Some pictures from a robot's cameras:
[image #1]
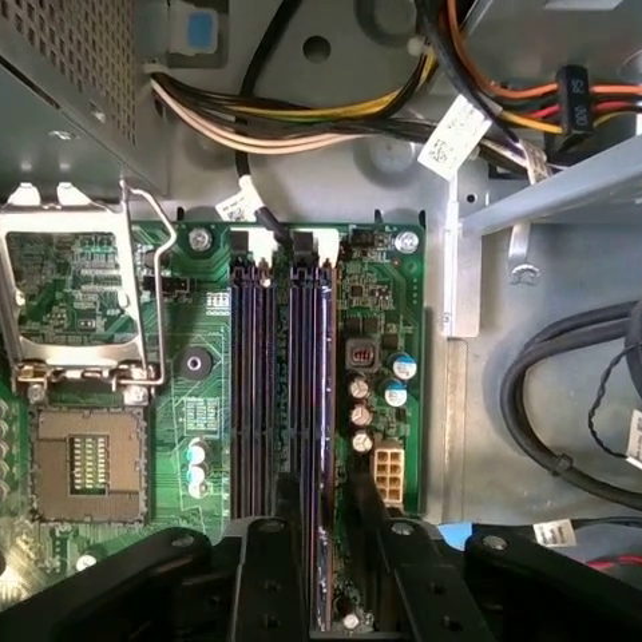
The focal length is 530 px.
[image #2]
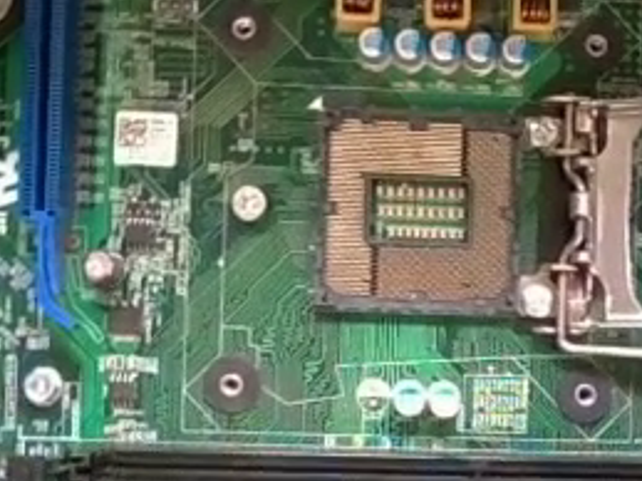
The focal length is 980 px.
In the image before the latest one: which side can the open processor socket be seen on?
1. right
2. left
2
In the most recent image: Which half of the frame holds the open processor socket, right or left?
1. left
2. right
2
